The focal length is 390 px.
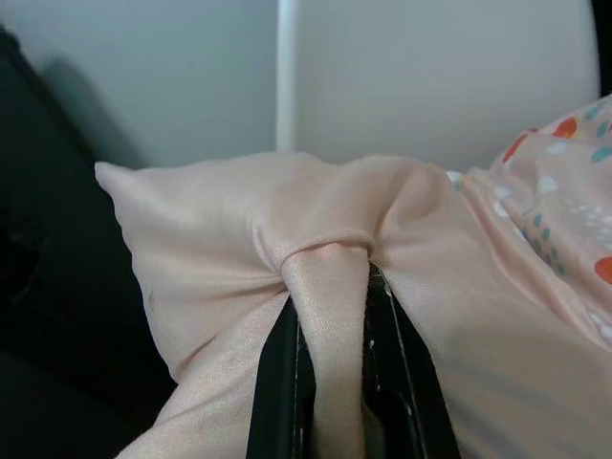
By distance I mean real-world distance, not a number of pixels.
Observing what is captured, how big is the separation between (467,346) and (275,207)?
0.060 meters

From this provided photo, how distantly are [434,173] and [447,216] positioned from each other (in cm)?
2.1

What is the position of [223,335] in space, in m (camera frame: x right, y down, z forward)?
(-0.027, 0.033, 0.120)

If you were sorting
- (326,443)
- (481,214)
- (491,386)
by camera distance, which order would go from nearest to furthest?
(326,443), (491,386), (481,214)

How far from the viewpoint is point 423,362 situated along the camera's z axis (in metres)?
0.070

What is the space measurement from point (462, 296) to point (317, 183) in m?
0.051

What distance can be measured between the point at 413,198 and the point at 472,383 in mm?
61

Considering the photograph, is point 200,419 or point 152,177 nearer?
point 200,419

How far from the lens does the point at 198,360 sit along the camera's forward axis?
0.410 feet

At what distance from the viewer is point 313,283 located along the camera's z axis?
78 millimetres

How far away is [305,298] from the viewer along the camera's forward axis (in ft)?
0.249

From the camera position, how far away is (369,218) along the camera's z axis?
0.350ft

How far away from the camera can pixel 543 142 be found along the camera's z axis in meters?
0.238

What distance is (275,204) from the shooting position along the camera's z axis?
109mm

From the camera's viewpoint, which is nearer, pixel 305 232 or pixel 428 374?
pixel 428 374

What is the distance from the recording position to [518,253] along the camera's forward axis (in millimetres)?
179

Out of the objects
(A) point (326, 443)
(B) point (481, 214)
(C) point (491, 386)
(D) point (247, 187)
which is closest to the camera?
(A) point (326, 443)

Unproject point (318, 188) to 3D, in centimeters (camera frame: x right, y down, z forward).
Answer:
(0.3, -1.2, 11.4)

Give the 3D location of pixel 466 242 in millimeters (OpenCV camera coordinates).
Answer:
(50, 4, 124)

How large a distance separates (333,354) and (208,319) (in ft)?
0.233

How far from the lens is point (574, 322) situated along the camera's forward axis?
152mm

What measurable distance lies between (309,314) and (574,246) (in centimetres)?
15.6

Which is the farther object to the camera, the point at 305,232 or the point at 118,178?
the point at 118,178
